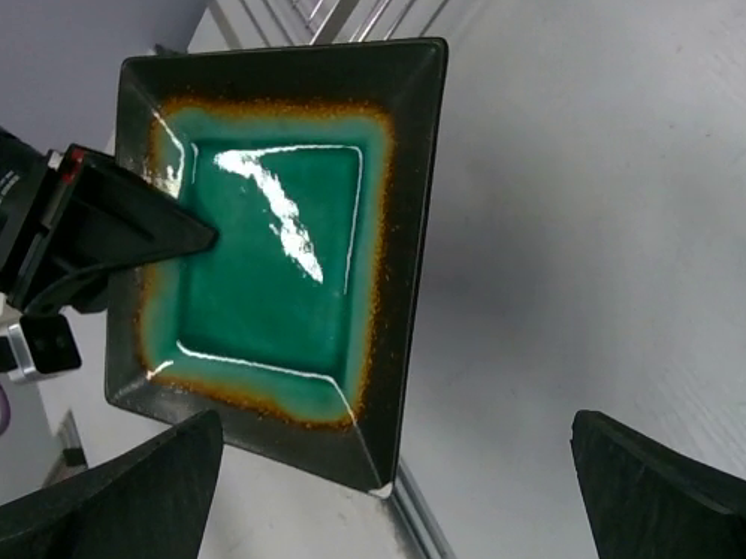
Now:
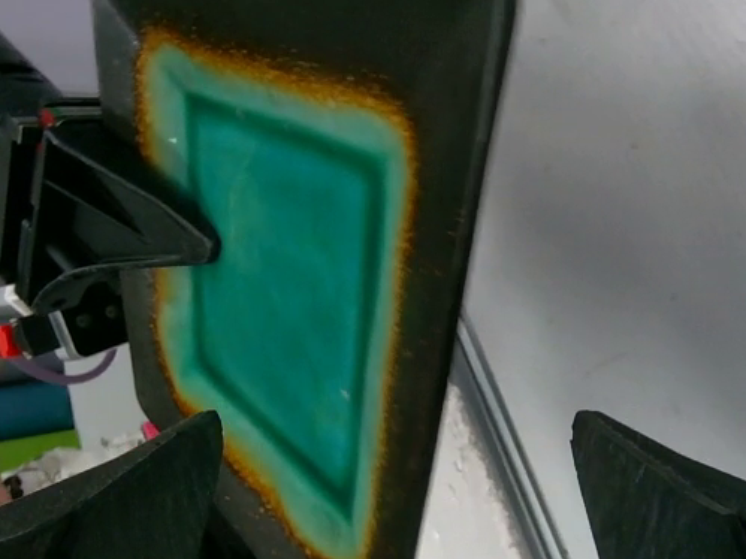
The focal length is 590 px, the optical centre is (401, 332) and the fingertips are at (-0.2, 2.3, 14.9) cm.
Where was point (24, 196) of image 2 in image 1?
[38, 217]
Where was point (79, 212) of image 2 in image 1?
[85, 229]
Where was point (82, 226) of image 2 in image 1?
[86, 240]
